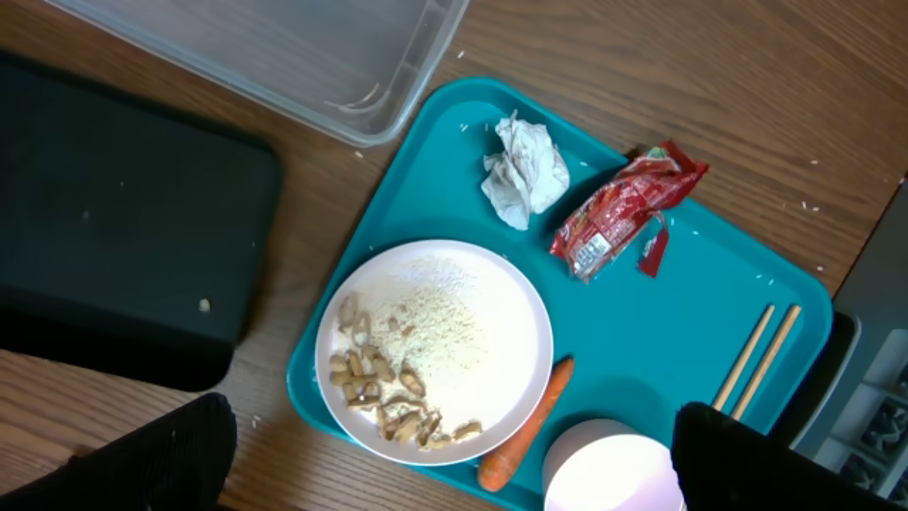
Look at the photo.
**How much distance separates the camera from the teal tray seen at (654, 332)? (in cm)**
40.2 centimeters.

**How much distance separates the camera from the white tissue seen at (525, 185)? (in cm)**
32.7 centimeters.

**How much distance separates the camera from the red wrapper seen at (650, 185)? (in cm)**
35.3 centimeters.

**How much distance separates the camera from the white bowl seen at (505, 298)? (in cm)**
36.9 centimeters.

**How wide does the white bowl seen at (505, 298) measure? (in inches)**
7.3 inches.

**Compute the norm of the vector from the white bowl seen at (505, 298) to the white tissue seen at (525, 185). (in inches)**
3.7 inches.

